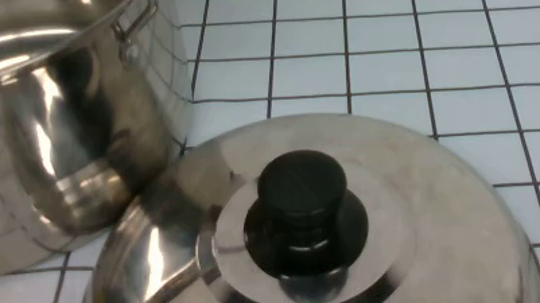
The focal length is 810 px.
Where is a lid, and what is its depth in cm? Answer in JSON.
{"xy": [322, 271], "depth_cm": 34.1}
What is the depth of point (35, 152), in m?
0.358
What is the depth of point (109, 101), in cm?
37.5
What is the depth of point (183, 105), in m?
0.454
